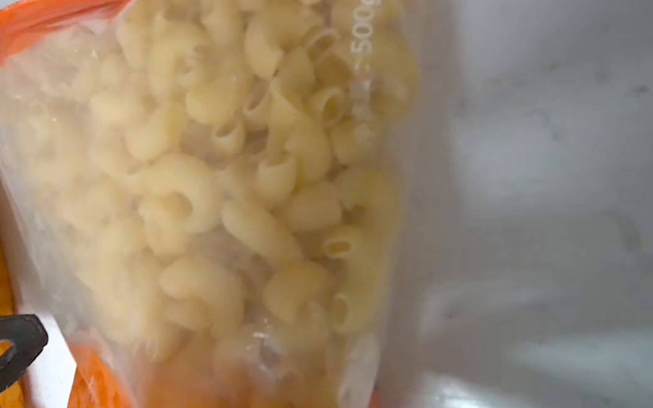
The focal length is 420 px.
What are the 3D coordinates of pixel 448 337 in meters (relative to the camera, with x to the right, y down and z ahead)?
(0.031, 0.034, 0.119)

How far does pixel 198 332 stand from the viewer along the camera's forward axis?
0.351ft

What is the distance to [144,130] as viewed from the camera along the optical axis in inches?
4.27

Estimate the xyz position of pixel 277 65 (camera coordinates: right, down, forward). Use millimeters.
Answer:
(-12, -31, 101)

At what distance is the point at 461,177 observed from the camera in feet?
0.372

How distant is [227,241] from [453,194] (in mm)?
59

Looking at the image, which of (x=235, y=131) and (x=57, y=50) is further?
(x=57, y=50)

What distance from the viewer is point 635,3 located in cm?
9.6

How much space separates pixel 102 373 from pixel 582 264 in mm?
135

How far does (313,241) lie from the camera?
103 millimetres

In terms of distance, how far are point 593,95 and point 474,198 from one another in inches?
1.16

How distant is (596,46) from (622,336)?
57 mm

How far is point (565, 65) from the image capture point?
102mm

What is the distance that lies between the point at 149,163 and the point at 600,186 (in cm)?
10.5

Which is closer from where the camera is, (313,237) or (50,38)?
(313,237)

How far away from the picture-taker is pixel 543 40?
0.103m

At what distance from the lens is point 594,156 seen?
10.1cm

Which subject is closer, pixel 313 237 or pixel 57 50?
pixel 313 237

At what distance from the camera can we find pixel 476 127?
11.1 centimetres

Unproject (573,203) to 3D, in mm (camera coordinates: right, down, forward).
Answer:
(52, 0, 104)

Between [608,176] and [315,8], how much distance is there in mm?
71
